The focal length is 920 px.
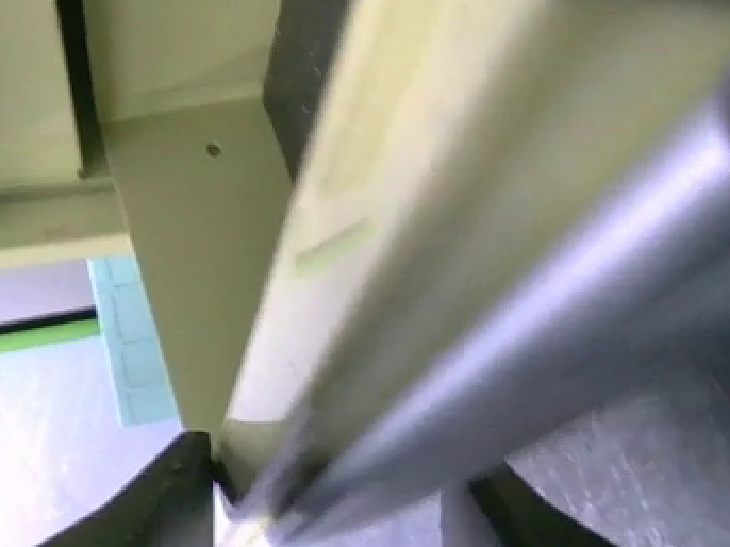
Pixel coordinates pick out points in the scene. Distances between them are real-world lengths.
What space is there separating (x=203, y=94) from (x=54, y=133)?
0.047 meters

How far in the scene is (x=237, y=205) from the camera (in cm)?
28.3

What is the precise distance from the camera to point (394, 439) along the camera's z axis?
0.076m

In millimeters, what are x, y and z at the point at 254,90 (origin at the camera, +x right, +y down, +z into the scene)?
(-35, -57, 293)

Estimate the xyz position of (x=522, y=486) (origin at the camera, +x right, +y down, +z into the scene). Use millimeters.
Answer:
(20, 27, 113)

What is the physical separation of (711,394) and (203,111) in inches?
7.79

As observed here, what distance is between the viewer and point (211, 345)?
26.7 centimetres

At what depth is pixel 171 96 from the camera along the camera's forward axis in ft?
0.927

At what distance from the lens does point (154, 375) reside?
27.10 inches

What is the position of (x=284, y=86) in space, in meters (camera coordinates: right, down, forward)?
(-0.024, -0.054, 0.274)

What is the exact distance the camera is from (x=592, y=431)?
16.7 cm

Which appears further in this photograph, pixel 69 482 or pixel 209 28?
pixel 69 482

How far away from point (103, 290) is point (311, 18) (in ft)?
1.179

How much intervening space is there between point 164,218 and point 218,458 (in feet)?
0.499

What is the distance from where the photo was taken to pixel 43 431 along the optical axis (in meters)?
0.845

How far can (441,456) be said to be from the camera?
0.270ft

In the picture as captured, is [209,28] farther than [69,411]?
No

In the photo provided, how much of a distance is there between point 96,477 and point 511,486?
803 mm

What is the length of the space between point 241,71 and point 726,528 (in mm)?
201

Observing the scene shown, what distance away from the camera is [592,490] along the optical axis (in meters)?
0.170
